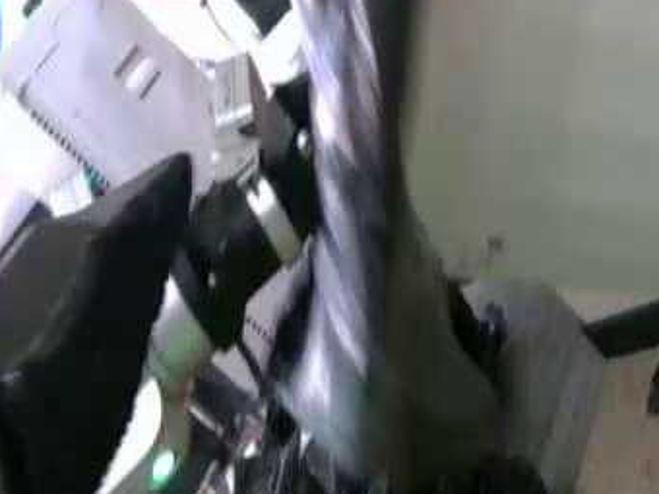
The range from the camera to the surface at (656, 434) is 747 mm.
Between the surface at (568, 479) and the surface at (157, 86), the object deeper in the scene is the surface at (157, 86).
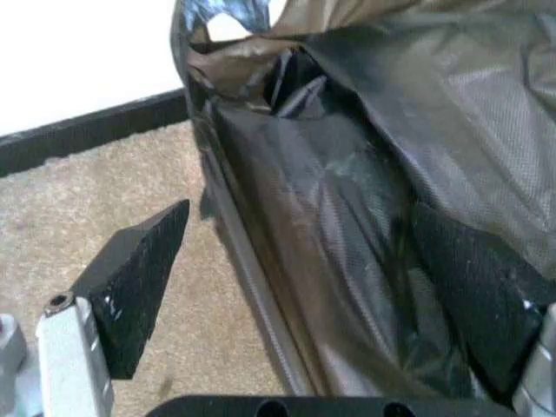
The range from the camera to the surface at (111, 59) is 381 mm.
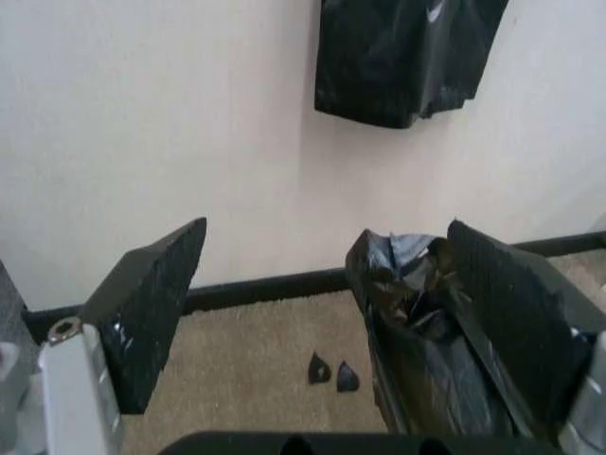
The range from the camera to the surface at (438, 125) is 547 mm.
